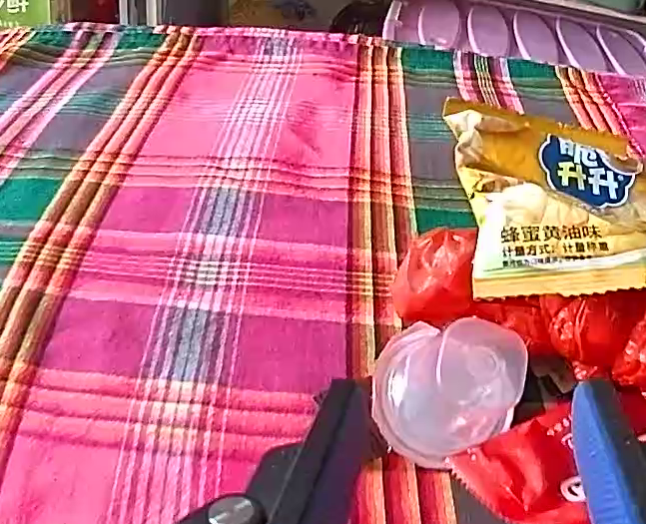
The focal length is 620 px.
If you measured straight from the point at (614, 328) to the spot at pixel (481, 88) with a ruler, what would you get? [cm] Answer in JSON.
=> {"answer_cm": 25.4}
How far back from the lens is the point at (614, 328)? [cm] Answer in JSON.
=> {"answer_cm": 16.5}
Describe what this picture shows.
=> A gripper reaches over a colorful plaid cloth toward a yellow snack packet, crumpled red plastic and clear plastic pieces on the right side.
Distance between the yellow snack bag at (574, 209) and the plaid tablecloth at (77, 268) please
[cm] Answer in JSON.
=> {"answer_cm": 18.9}
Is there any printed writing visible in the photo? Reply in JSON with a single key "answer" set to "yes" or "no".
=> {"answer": "yes"}
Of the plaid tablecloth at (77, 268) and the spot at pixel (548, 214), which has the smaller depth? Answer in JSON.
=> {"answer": "spot at pixel (548, 214)"}
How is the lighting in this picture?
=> The scene is brightly lit, with shiny highlights on the plastic items.
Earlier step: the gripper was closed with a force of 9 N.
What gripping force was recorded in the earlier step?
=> The recorded gripping force was 9 N.
